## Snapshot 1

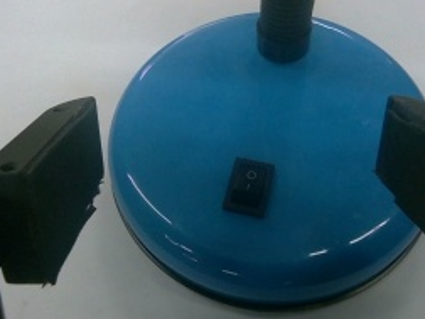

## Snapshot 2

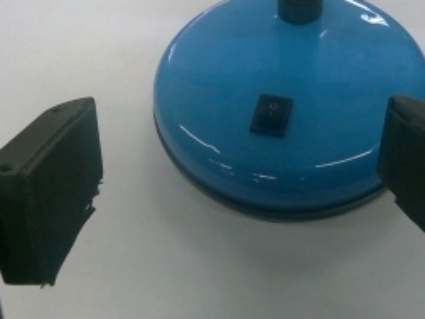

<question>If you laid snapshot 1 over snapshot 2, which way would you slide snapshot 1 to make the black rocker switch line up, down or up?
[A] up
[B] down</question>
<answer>[A]</answer>
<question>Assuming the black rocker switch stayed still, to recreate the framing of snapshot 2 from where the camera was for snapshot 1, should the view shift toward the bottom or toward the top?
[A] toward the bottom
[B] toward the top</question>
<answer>[A]</answer>
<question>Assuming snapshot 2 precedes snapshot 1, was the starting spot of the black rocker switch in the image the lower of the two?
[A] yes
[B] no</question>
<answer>[B]</answer>
